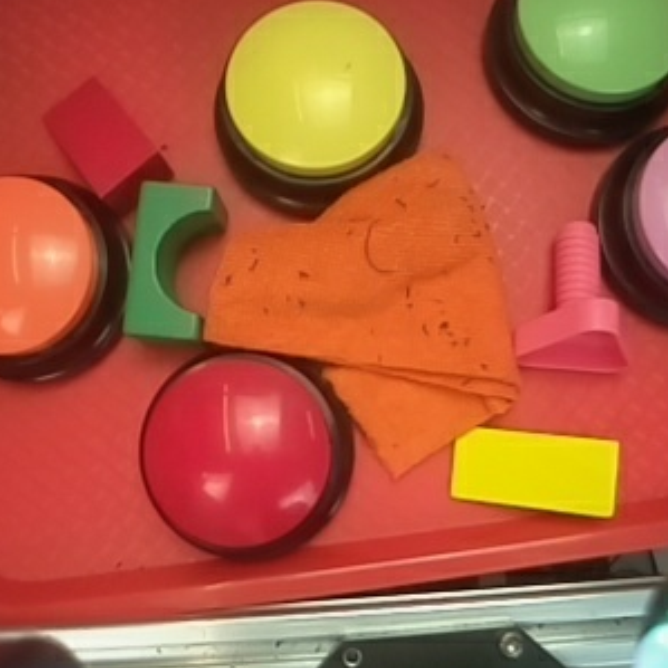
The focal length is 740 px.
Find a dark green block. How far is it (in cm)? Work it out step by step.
Pixel: (173, 262)
Edge pixels: (163, 340), (185, 185)
Size in pixels = √((185 − 163)² + (340 − 185)²) = 157 px
Physical size ≈ 6.0 cm
Distance = focal length × physical size ÷ size in pixels = 740 × 6.0 ÷ 157 = 28.3 cm
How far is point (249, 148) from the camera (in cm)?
28.5
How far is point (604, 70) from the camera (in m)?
0.286
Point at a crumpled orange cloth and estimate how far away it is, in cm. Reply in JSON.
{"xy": [369, 302], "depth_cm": 28.6}
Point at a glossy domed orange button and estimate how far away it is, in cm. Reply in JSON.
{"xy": [12, 266], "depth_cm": 27.6}
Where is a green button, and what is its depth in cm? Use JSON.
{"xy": [602, 25], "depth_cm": 28.6}
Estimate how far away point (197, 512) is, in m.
0.278
